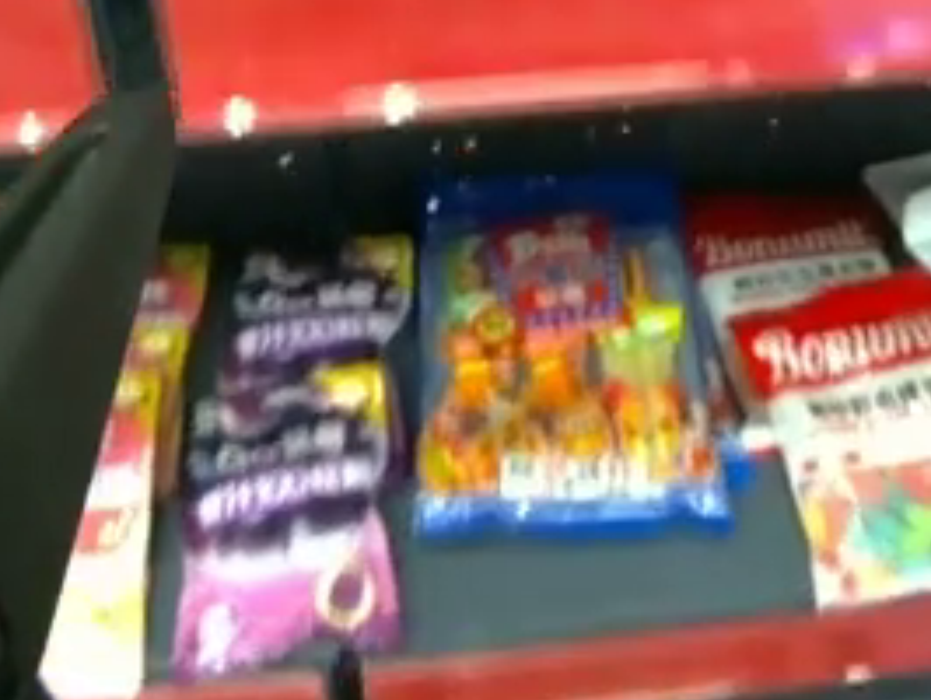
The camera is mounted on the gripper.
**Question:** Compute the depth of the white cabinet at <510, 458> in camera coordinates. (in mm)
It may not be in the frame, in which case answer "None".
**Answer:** None

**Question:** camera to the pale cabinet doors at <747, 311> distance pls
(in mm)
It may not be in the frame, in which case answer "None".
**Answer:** None

